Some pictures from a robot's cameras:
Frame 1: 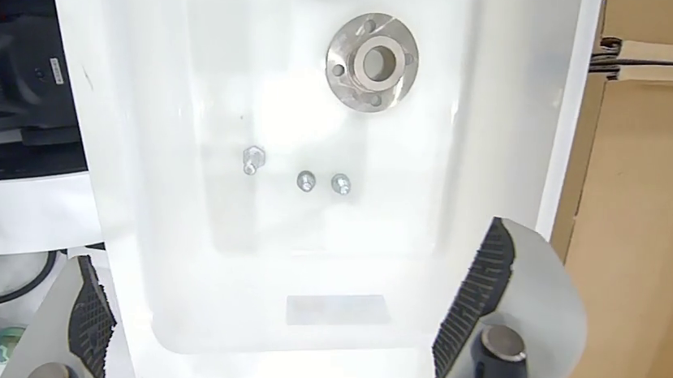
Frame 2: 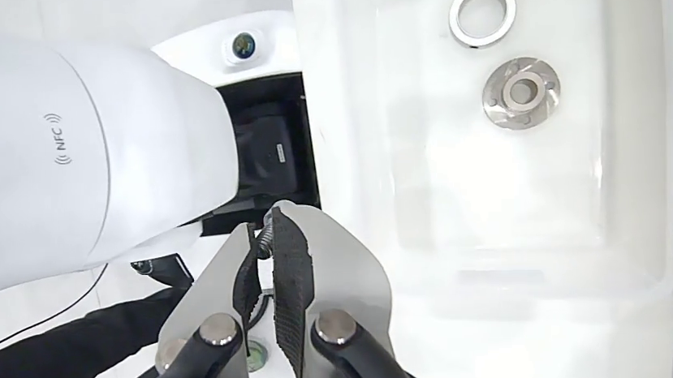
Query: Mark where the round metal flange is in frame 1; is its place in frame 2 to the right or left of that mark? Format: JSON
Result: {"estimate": "right"}
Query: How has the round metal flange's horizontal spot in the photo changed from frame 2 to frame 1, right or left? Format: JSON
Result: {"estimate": "left"}
